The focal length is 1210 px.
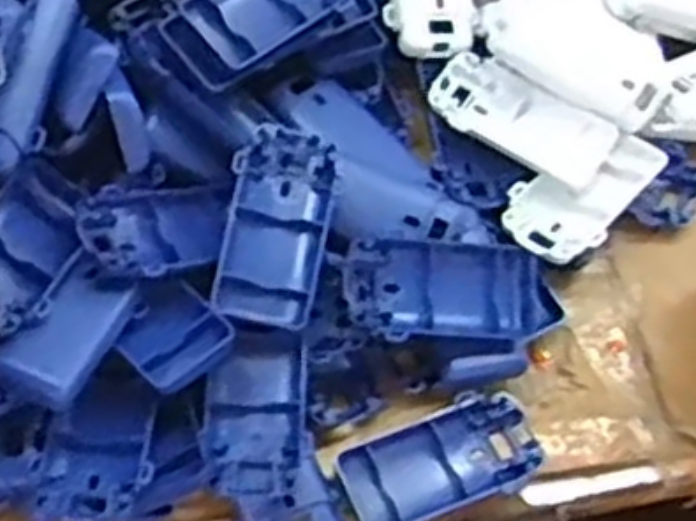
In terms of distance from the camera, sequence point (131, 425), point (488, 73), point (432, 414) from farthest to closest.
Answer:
point (488, 73) → point (432, 414) → point (131, 425)

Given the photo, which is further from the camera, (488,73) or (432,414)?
(488,73)

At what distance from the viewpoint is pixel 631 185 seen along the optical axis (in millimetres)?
629

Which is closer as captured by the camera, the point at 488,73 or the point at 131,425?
the point at 131,425

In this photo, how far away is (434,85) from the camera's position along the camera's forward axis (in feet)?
2.108

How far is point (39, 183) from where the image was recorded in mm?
553

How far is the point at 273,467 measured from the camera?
0.543m

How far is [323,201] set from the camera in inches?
22.31

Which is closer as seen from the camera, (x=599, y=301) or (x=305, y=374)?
(x=305, y=374)

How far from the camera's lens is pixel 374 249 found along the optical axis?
56.4cm

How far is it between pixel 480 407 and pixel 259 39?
0.209m

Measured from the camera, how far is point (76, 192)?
561 mm

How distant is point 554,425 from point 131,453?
20.4 centimetres

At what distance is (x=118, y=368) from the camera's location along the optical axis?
536 millimetres

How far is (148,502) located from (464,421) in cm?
16.1

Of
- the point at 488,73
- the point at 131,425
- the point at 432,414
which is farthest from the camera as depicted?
the point at 488,73

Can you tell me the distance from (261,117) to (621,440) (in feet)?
0.777

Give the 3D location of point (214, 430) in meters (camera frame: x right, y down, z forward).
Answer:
(-0.061, 0.077, 0.545)

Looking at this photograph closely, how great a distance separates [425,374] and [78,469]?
17.3 centimetres

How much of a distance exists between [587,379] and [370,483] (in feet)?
0.400

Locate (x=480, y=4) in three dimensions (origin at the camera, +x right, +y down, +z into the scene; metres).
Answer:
(0.070, -0.137, 0.656)

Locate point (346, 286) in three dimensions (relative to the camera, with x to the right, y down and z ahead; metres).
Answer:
(-0.001, 0.012, 0.569)

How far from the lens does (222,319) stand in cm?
54.5
